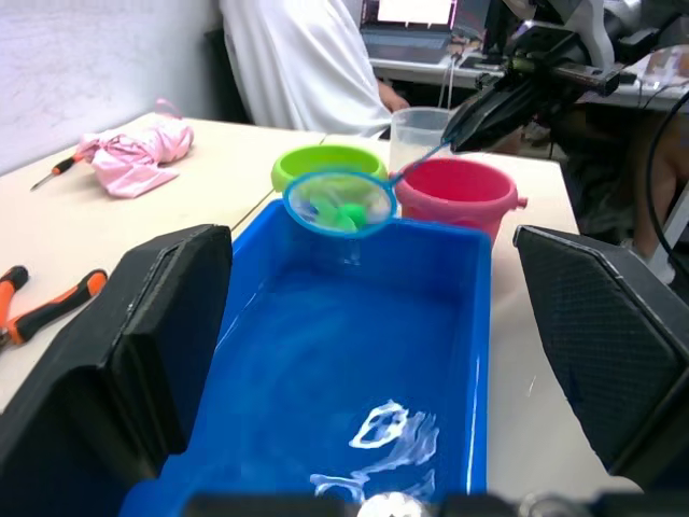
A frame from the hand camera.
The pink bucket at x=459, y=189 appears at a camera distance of 40 cm.
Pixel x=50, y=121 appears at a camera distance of 67 cm.
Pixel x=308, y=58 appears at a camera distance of 92 cm.
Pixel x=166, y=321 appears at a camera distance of 6 cm.
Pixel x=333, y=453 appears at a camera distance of 25 cm.
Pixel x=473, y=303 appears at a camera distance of 26 cm.
